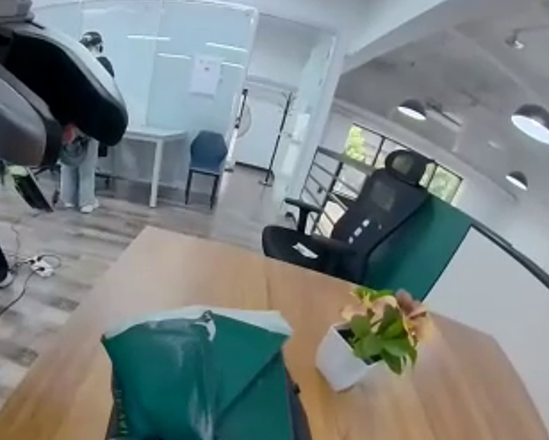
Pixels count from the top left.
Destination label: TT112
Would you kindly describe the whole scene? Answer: The view shows a bright indoor space that looks like an office, with a wooden table in front holding a dark green item and a plant in a white pot. Behind it are a black chair, a blue chair, a white table and glass partitions. A person stands in the background on the left, and lamps hang from the ceiling on the right.
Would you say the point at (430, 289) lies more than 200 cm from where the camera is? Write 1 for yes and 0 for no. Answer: 0
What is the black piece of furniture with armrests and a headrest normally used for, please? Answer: Sitting on at a desk.
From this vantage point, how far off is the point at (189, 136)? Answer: Around 349.5 cm.
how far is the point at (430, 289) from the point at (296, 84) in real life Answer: Around 464.0 cm.
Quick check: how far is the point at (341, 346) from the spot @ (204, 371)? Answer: Around 26.2 cm.
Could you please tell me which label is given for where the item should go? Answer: The item should go to the place labelled TT112.
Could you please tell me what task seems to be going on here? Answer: A robot or hand-held gripper seems to be working at a wooden table, perhaps to handle the green item on it.
